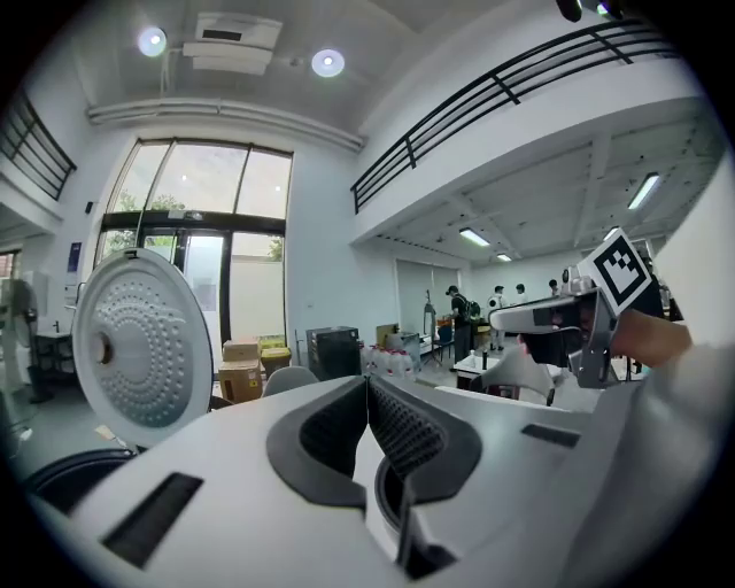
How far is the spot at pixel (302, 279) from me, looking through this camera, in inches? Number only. 155.5
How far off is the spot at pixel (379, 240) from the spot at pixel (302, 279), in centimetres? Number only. 272.0
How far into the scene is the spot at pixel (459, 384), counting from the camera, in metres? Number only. 2.166
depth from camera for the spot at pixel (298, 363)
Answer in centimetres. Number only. 333.8
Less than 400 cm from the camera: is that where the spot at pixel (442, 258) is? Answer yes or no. no
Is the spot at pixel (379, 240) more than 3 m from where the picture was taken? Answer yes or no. yes
